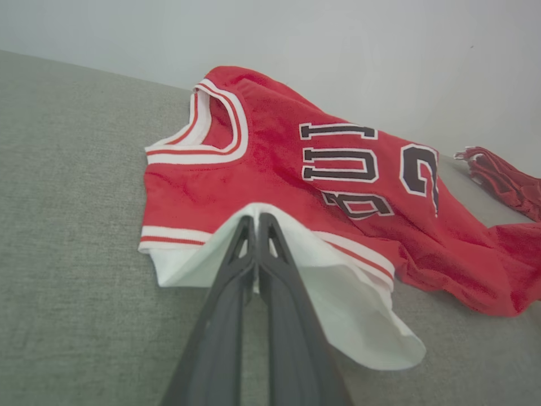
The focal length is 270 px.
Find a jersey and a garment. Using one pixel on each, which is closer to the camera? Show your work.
Jersey: pixel (264, 155), depth ≈ 24.3 cm
Garment: pixel (527, 193), depth ≈ 40.4 cm
Depths: 24.3 < 40.4
Answer: jersey
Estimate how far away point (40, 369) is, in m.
0.11
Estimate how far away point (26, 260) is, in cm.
13.4
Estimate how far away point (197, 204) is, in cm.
18.5
